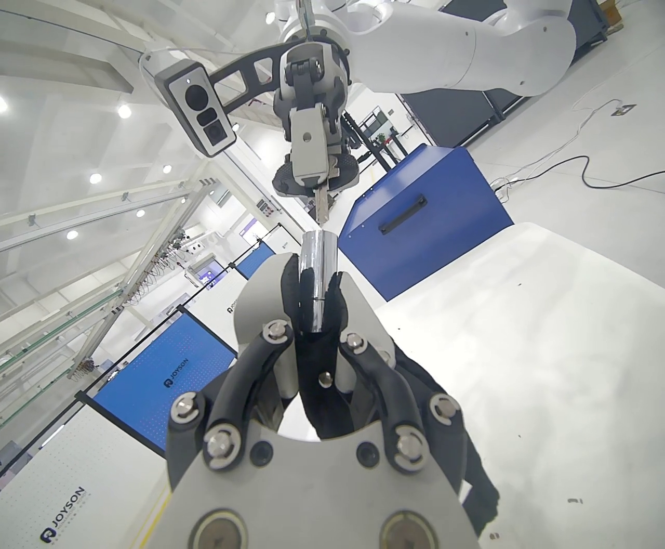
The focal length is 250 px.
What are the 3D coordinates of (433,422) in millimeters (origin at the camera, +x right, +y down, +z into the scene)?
(33, 41, 69)

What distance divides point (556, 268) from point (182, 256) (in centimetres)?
671.0

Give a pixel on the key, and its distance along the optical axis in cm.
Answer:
[321, 209], 15.5 cm

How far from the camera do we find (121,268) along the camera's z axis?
551.3cm

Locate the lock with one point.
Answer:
(317, 271)

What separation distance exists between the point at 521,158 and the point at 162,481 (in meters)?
4.467

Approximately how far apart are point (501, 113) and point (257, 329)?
468.2 cm

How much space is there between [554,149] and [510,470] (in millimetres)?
2597

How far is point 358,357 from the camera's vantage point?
0.084 m

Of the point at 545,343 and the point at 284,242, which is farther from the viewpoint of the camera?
the point at 284,242

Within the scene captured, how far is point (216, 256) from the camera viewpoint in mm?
6404

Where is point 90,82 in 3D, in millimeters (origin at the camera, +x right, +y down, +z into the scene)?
(-2839, -2430, 2774)

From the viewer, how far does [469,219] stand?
24.87 inches

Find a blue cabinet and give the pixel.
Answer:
(425, 209)

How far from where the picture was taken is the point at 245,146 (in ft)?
17.670

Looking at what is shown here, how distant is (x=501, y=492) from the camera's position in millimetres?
239

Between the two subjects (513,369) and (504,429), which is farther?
(513,369)

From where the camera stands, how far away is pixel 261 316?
9.9 centimetres

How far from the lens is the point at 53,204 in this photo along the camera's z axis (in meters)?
3.452

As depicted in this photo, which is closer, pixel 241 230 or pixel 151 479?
pixel 151 479
